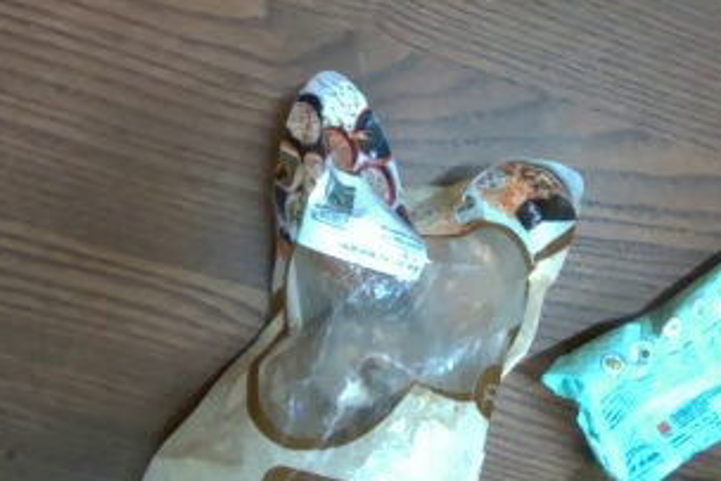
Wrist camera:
camera to the teal packet located at (677, 377) distance pls
[cm] Answer in JSON. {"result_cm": 35.2}
Longest visible extent of the white barcode label located at (349, 228)? [cm] Answer in JSON. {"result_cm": 4.6}
How wide is the white barcode label located at (349, 228) from the gripper's point of view? [cm] Answer in JSON. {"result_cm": 2.6}
Distance between the white barcode label located at (349, 228) and the teal packet located at (677, 377) please
[cm] Answer in JSON. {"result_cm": 16.8}
How far away from the viewer does the white barcode label located at (349, 228) sit? [cm] Answer in JSON. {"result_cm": 29.0}
